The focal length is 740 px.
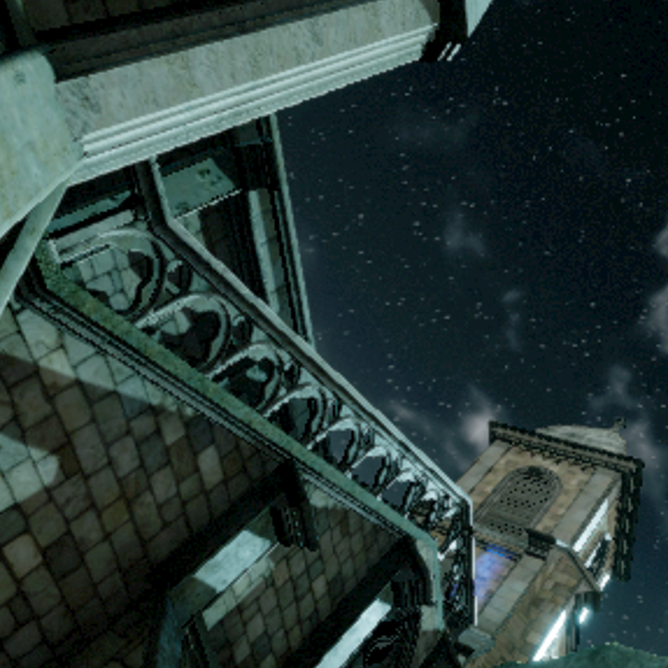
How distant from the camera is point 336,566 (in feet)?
36.4

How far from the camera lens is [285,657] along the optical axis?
34.1ft

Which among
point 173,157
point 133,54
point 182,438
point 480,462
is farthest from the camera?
point 480,462

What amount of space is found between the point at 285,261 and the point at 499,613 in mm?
12497

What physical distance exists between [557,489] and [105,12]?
22633 millimetres

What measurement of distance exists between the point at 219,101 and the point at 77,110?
5.00 ft

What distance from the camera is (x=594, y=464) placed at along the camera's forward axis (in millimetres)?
25949

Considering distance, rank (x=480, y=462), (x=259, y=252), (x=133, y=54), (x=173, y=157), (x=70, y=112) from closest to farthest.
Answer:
(x=70, y=112) < (x=133, y=54) < (x=173, y=157) < (x=259, y=252) < (x=480, y=462)

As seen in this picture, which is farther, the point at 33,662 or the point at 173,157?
the point at 173,157

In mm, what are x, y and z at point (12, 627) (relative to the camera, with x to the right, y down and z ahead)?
(-3064, 2816, 6798)

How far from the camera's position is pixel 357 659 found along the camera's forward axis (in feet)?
39.5

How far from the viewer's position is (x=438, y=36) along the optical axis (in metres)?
9.27

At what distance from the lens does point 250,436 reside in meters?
8.98

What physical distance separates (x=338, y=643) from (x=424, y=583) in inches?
70.9

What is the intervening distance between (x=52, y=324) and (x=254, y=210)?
5.49m

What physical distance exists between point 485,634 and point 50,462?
15369mm

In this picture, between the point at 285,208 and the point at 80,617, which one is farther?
the point at 285,208

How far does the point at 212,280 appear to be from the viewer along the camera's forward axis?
8056 millimetres

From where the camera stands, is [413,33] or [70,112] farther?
[413,33]

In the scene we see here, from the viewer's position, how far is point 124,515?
7.69 metres

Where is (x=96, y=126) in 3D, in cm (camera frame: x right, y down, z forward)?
(-171, -143, 572)

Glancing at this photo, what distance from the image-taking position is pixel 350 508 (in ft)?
36.4

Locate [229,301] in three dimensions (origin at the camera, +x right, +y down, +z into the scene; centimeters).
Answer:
(-114, -29, 833)
